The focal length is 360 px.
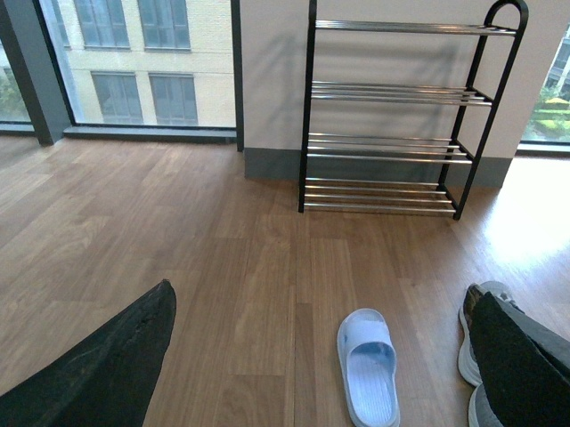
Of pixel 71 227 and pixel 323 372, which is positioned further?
pixel 71 227

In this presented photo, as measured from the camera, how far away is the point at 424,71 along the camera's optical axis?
1.02 metres

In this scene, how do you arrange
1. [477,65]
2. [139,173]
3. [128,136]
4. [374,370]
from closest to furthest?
1. [374,370]
2. [477,65]
3. [139,173]
4. [128,136]

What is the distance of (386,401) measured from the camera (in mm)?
583

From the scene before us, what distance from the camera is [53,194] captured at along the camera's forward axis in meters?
1.18

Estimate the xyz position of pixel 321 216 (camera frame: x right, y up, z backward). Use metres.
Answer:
(0.112, 0.003, -1.076)

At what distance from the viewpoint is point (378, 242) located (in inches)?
38.09

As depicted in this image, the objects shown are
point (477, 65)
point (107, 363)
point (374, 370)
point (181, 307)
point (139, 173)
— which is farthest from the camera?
point (139, 173)

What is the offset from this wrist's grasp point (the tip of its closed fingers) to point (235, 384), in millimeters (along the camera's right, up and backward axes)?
(-96, -274, -523)

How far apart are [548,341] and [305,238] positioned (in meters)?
0.91

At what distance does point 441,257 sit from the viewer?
3.000 ft

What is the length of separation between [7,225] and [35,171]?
15.58 inches

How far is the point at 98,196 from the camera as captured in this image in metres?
1.17

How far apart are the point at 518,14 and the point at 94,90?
175.2 cm

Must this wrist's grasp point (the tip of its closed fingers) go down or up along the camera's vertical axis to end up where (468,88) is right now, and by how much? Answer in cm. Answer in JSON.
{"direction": "up", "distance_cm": 40.1}

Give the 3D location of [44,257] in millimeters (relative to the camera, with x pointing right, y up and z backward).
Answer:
(-608, -102, -893)

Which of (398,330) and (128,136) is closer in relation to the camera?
(398,330)

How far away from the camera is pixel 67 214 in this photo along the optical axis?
106.8 cm

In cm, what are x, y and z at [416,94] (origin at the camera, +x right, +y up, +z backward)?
(39.2, 36.6, -105.3)

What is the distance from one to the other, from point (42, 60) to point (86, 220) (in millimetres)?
906

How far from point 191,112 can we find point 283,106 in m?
0.81

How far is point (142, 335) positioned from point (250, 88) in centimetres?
110.8

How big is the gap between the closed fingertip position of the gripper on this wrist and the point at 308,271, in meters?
0.77

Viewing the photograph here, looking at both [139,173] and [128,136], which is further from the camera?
[128,136]

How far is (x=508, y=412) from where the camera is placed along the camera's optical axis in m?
0.08

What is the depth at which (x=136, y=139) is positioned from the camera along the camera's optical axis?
5.348ft

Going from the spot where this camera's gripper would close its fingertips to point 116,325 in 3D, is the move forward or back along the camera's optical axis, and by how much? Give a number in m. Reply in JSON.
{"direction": "back", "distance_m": 0.025}
